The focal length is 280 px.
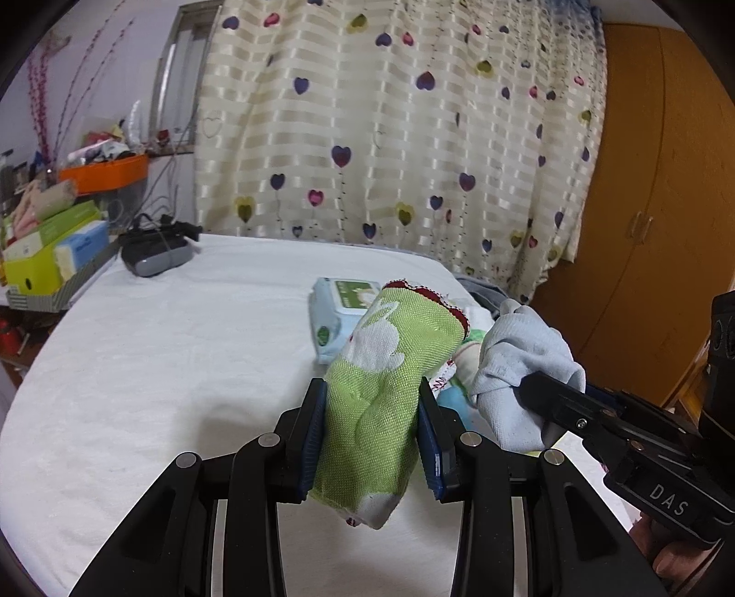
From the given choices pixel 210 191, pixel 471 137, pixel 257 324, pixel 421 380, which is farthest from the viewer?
pixel 471 137

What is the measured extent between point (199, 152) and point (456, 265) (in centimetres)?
91.1

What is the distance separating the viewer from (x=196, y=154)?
496 millimetres

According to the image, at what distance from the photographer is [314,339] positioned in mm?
359

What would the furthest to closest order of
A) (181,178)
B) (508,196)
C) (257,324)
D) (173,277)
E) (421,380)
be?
(508,196), (181,178), (173,277), (257,324), (421,380)

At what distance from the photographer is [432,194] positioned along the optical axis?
0.78 meters

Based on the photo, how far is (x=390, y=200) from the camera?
0.79 meters

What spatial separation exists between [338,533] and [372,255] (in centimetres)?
54.5

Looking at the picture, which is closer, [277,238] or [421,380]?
[421,380]

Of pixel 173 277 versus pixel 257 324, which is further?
pixel 173 277

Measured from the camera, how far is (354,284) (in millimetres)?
367

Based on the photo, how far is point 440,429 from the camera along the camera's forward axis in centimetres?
8.2

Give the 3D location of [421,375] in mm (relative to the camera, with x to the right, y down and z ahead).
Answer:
(21, 25, 109)

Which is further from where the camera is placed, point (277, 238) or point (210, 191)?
point (277, 238)

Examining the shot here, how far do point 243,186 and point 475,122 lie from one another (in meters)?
0.73

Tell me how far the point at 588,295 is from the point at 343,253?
0.90 m

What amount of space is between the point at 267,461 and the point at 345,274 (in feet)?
1.54

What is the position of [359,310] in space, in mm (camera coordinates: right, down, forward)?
(-9, -2, 306)

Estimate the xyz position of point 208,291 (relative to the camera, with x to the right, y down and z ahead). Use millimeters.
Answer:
(-248, -32, 395)

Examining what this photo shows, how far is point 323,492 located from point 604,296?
3.552 ft

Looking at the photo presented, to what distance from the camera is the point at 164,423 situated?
20.5 cm

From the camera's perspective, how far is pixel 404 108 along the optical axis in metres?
0.63

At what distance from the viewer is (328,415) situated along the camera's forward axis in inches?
4.15
